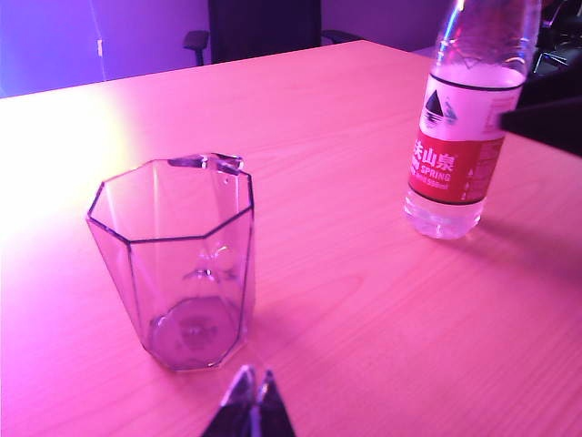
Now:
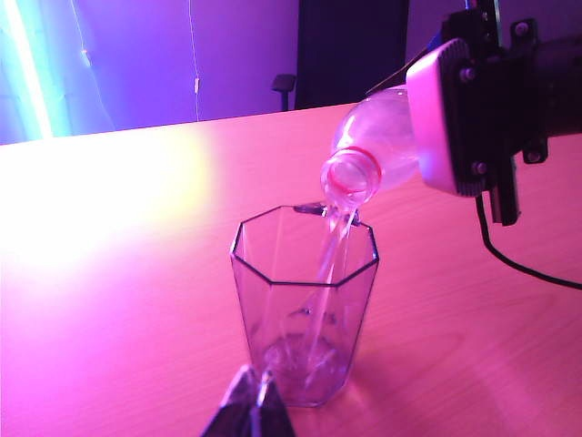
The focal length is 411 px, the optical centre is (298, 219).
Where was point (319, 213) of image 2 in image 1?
[199, 165]
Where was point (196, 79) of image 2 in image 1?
[99, 41]
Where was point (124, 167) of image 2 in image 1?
[2, 138]
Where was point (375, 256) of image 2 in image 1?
[250, 203]
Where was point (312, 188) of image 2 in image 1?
[217, 145]
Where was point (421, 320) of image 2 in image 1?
[324, 267]
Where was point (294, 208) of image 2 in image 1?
[168, 161]
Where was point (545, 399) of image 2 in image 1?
[436, 326]
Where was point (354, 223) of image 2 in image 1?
[232, 172]
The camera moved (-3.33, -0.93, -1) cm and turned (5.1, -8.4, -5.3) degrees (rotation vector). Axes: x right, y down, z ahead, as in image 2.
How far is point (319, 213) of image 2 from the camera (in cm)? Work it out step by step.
Match in image 1: (199, 165)
Lens distortion: small
Without the rotation = (199, 165) rotated by (-5.1, 8.4, 5.3) degrees = (265, 197)
Disparity in x = 265 - 319 = -54 px
Pixels from centre = 265 - 298 = -33 px
Depth = (focal length * move right - pixels from centre * move ahead) / disparity = (411 * (-3.33) - (-33) * (-1)) / (-54) = (-1368.63 - 33) / (-54) = -1401.63 / (-54) = 26.0 cm
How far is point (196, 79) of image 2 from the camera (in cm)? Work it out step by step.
Match in image 1: (99, 41)
Lens distortion: small
Without the rotation = (99, 41) rotated by (-5.1, 8.4, 5.3) degrees = (188, 78)
Disparity in x = 188 - 196 = -8 px, too small to triangulate
Depth by eye ~ 185.6 cm
